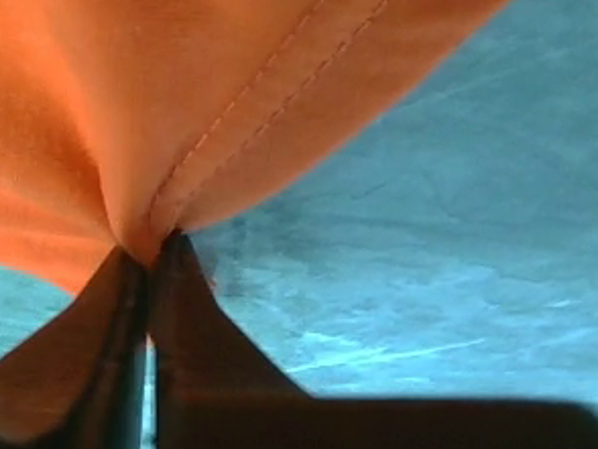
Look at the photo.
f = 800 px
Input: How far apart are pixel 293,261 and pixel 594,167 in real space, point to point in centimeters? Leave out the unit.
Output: 5.5
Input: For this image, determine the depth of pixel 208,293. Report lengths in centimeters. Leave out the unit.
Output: 11.2
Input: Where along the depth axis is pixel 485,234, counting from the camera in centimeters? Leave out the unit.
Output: 14.6
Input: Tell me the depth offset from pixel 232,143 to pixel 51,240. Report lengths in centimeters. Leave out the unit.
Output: 2.5
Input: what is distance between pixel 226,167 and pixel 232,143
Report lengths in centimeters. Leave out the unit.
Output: 0.5
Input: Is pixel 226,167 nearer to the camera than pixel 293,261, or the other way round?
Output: pixel 226,167
